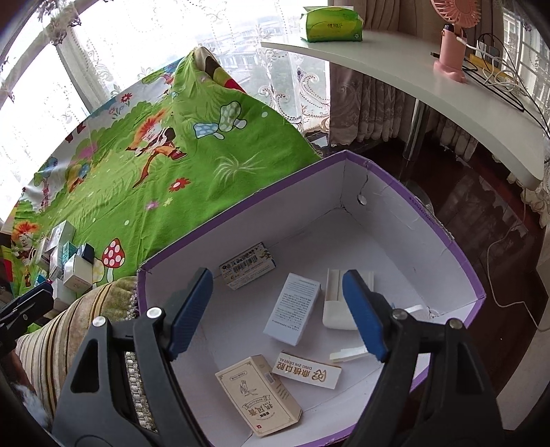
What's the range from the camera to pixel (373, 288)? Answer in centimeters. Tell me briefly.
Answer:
The camera sees pixel (373, 288) at a depth of 25 centimeters.
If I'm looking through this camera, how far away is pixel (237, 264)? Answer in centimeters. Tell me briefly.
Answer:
The depth of pixel (237, 264) is 28 centimeters.
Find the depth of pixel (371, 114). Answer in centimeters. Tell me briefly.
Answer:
Measured from the camera, pixel (371, 114) is 87 centimeters away.
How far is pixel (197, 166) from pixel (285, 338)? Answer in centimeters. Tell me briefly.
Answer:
The actual distance between pixel (197, 166) and pixel (285, 338) is close to 27 centimeters.
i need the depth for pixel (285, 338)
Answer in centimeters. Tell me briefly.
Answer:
From where the picture was taken, pixel (285, 338) is about 21 centimeters away.
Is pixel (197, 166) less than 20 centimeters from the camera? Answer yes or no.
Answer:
no
